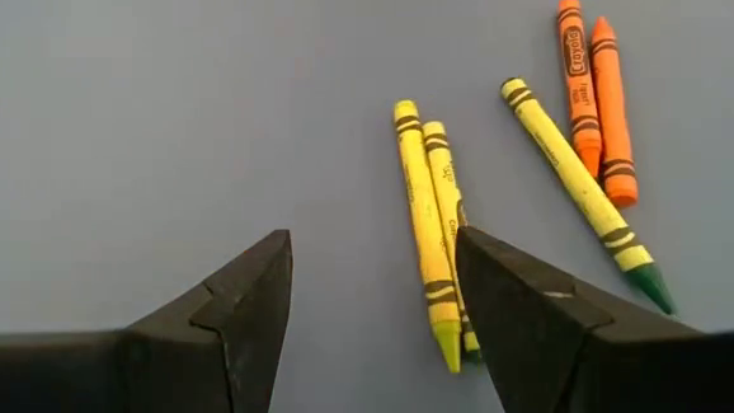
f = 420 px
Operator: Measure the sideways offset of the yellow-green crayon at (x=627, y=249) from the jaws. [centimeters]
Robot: 8.1cm right
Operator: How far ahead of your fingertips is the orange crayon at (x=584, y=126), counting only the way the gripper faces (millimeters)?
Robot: 50mm
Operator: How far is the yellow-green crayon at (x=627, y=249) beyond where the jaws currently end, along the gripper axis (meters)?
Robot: 0.016m
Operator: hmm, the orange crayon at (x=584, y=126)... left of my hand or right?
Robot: Right
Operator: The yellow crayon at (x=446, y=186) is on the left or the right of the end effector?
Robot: Right
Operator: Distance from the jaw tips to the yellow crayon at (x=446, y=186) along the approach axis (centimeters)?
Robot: 3.2cm
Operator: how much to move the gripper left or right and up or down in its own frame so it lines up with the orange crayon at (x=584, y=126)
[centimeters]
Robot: 8.0cm right and 2.3cm up
